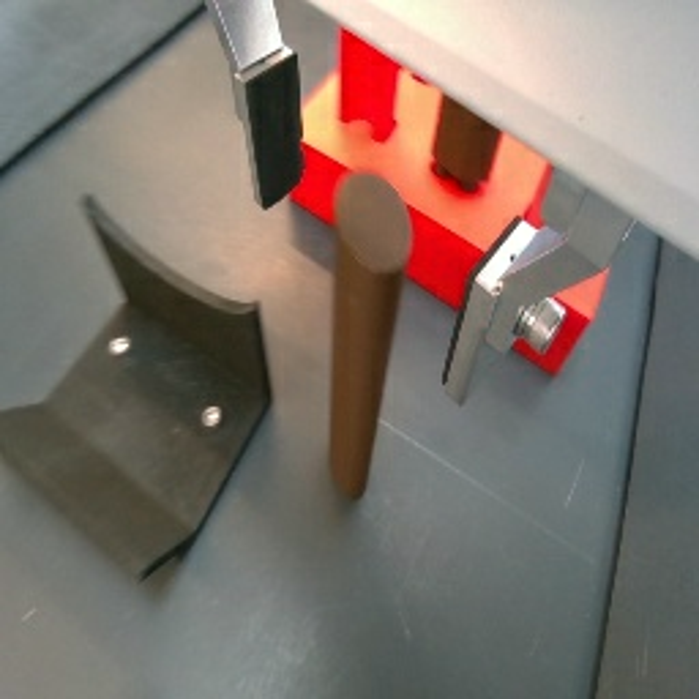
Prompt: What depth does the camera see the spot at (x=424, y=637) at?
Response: 22.0 centimetres

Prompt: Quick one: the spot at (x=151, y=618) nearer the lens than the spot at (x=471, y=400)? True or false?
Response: true

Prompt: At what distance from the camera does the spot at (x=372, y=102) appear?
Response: 29.8 centimetres

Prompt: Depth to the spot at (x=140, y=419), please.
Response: 25.8 centimetres

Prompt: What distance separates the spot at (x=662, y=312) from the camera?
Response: 30.3 centimetres

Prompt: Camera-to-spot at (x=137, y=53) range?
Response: 42.5 centimetres

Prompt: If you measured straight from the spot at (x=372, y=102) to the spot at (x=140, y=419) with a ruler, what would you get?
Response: 22.1 centimetres

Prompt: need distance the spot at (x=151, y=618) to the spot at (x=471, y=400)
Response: 20.9 centimetres

